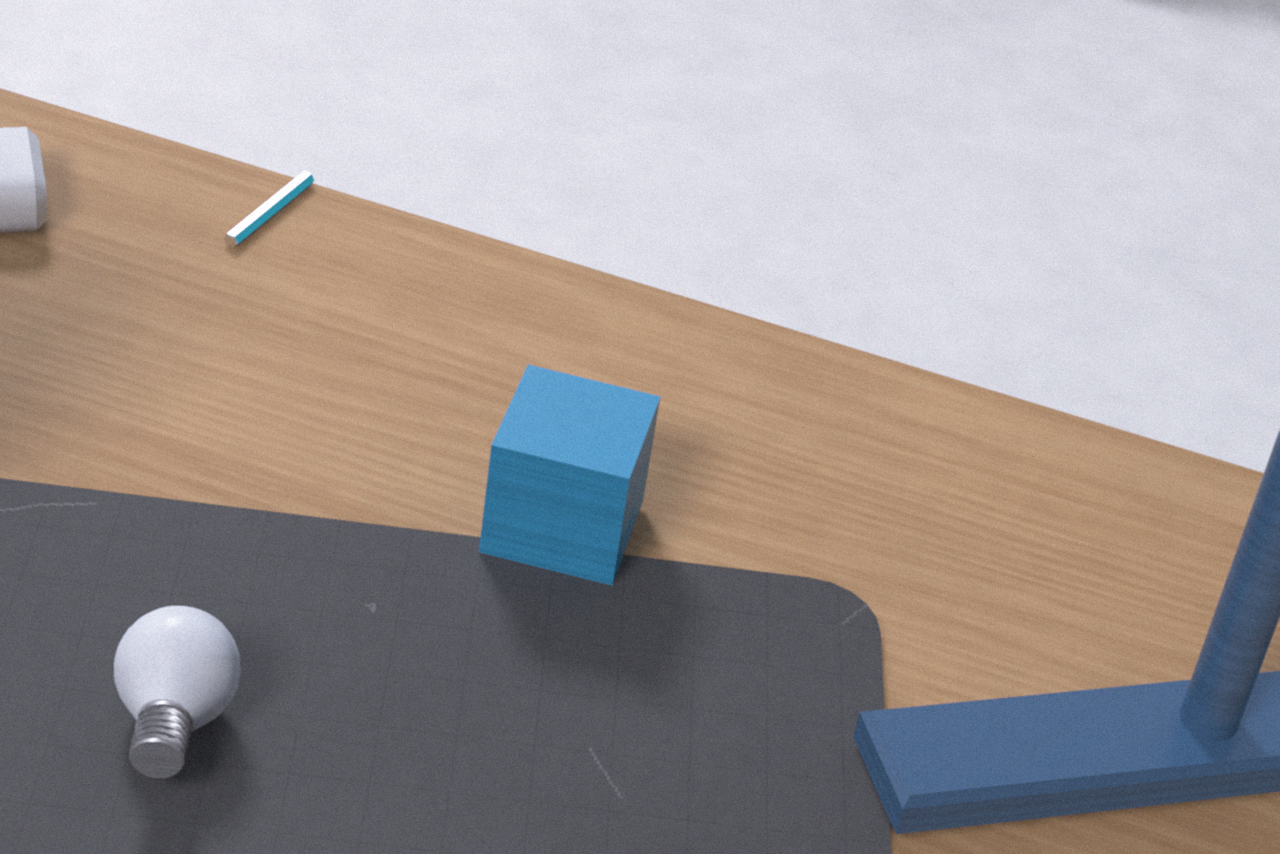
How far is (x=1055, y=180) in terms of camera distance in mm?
2021

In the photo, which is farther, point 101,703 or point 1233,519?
point 1233,519

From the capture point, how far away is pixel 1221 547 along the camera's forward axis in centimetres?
67.4

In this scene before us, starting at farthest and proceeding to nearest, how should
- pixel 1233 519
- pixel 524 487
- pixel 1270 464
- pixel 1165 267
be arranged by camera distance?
pixel 1165 267, pixel 1233 519, pixel 524 487, pixel 1270 464

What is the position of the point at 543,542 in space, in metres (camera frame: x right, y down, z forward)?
(-0.023, 0.028, 0.627)

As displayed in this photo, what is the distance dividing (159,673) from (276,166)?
137.4 centimetres

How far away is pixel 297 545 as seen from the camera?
627 mm

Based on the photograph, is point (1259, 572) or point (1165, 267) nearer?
point (1259, 572)

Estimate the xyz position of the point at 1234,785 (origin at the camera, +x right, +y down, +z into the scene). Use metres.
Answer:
(0.135, 0.081, 0.595)

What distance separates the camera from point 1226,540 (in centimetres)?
67.7

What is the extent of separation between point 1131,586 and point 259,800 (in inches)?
9.02

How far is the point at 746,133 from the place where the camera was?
6.620 ft

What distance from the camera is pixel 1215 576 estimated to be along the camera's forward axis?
66.5 centimetres

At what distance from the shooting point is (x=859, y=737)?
0.594 meters

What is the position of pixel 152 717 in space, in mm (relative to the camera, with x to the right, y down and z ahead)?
(-102, 61, 552)

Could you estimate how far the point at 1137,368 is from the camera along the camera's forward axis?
6.033 feet

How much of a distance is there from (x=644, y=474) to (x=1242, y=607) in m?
0.150

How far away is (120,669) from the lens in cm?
56.2

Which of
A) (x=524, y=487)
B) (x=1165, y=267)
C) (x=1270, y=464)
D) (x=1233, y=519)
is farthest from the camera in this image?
(x=1165, y=267)

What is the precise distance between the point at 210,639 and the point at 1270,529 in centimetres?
22.7

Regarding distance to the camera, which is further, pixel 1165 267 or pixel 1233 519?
pixel 1165 267

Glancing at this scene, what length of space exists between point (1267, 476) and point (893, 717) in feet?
0.326

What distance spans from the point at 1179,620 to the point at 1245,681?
0.064 meters
